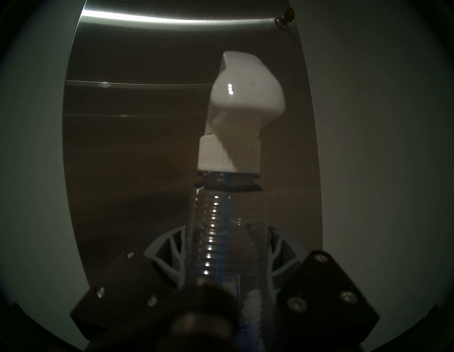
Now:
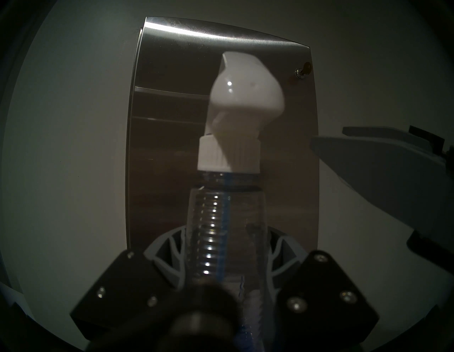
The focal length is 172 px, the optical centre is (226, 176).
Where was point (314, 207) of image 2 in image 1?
[315, 181]
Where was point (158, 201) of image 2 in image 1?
[108, 194]
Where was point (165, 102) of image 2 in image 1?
[108, 59]
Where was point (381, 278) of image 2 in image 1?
[385, 254]
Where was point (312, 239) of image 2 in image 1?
[316, 220]
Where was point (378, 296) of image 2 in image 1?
[384, 272]
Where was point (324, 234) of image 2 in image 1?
[325, 212]
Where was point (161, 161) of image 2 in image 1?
[105, 137]
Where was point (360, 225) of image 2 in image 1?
[360, 198]
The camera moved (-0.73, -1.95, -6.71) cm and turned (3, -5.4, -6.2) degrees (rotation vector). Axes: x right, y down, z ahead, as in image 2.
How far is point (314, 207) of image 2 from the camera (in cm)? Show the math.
Match in image 1: (315, 181)
Lens distortion: small
Without the rotation = (315, 181) rotated by (-3, 5.4, 6.2) degrees = (335, 202)
Disparity in x = 335 − 314 = 21 px
Pixels from centre = 335 − 226 = 109 px
Depth = (focal length × move right − pixels from centre × move ahead) ÷ disparity = (172 × (-0.73) − 109 × (-6.71)) ÷ 21 = (-125.56 − (-731.39)) ÷ 21 = 605.83 ÷ 21 = 28.8 cm
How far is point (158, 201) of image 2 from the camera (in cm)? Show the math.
Match in image 1: (108, 194)
Lens distortion: too large to triangulate
Depth ≈ 23.0 cm
